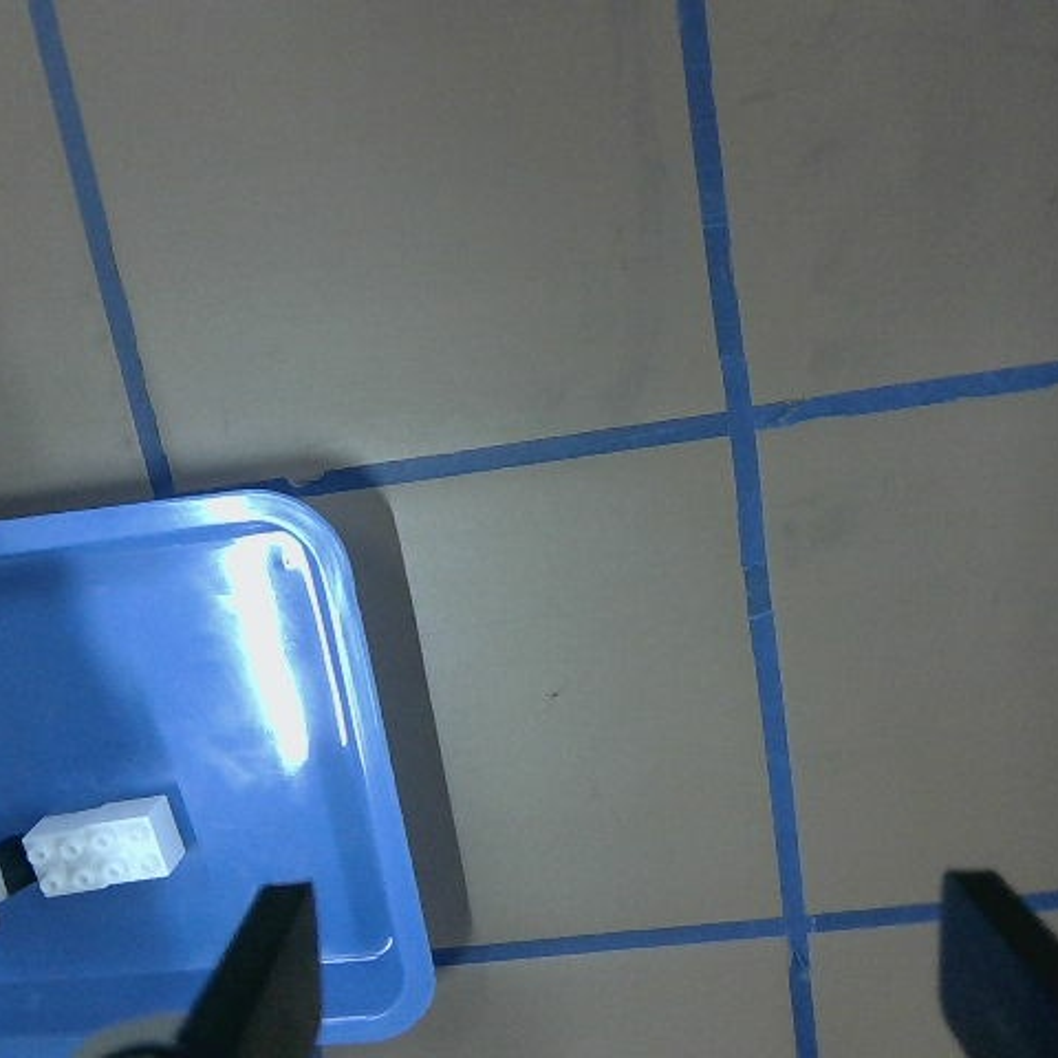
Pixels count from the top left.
Determine the physical width of the white block. Use inches.
1.4
Please, the length of the white block in inches?
2.7
How far into the scene is the white block, counting from the camera in inches?
18.3
